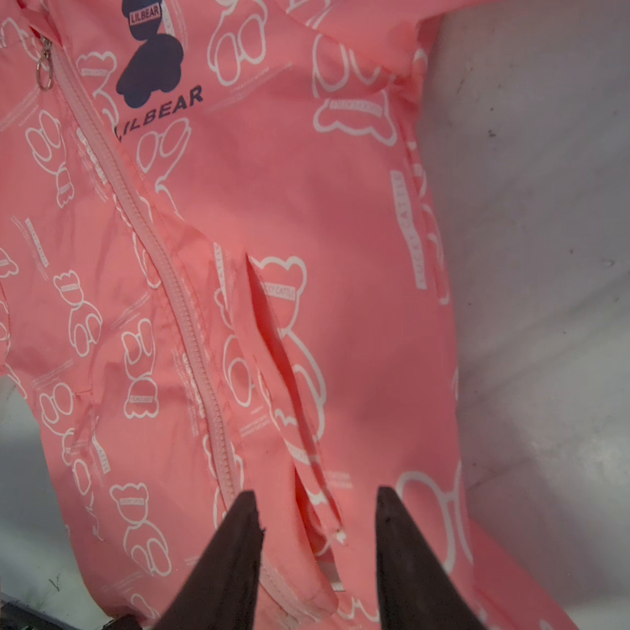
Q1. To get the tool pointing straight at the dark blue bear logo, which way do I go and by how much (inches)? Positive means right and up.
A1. [-3.5, 4.4]

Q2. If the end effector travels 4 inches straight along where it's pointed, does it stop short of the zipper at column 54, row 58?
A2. Yes

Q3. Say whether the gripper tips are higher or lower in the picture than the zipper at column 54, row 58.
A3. Lower

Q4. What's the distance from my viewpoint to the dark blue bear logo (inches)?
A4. 7.6

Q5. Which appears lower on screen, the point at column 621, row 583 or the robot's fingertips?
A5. The point at column 621, row 583

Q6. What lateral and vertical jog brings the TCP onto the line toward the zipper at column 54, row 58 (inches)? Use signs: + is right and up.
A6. [-6.9, 4.9]

